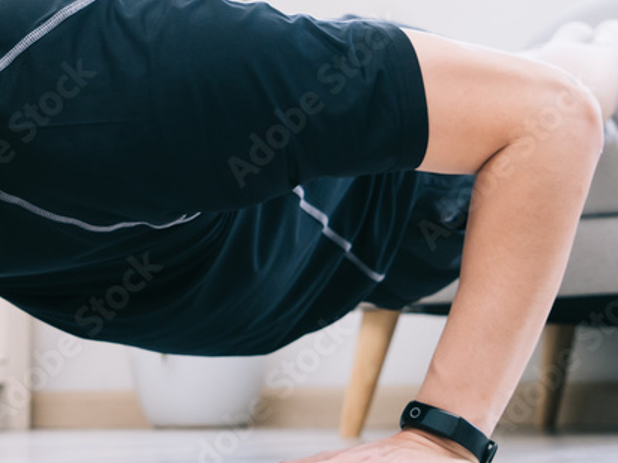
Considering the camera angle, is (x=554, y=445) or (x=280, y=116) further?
(x=554, y=445)

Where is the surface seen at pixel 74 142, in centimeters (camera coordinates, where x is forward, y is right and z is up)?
(96, -17, 6)

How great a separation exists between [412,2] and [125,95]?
2039 mm

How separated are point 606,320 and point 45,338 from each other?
1.47 m

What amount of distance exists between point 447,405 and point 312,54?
319mm

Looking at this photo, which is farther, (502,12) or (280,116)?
(502,12)

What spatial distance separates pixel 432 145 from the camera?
3.39 feet

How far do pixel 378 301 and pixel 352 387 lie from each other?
68 centimetres

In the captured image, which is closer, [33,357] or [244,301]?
[244,301]

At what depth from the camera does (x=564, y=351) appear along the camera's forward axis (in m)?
2.55

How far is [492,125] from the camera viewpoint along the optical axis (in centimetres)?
106

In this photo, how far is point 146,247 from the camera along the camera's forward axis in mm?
1145

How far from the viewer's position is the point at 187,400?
9.02ft

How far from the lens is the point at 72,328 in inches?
51.4

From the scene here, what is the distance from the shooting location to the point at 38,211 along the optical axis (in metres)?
1.03

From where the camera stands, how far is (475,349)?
1.10 meters

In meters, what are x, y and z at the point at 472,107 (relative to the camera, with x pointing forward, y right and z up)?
(1.04, 0.12, 0.09)

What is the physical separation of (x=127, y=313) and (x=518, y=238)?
14.7 inches

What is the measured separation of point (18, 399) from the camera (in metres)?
3.01

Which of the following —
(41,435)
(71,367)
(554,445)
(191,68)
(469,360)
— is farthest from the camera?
(71,367)

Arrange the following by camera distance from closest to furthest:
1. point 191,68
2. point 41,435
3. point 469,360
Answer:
point 191,68 < point 469,360 < point 41,435

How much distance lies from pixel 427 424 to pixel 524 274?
142 millimetres

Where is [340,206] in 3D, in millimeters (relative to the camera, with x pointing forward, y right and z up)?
(1344, 30, 25)
